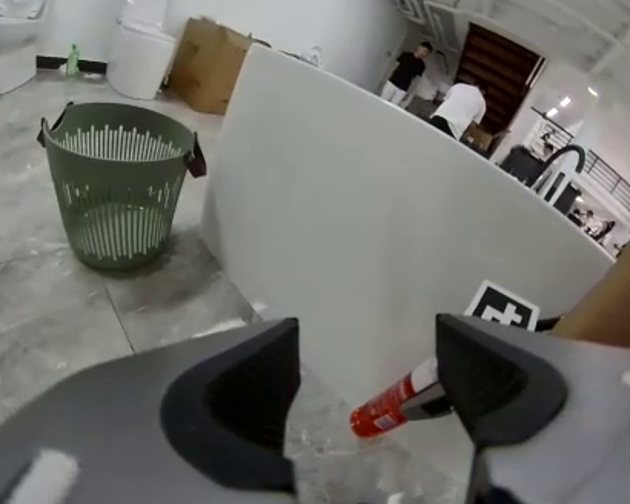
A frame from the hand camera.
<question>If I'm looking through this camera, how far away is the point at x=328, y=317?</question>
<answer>0.455 m</answer>
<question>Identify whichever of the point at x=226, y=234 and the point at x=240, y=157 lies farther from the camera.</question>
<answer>The point at x=226, y=234</answer>
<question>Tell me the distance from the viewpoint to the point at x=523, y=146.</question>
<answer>2.211 m</answer>
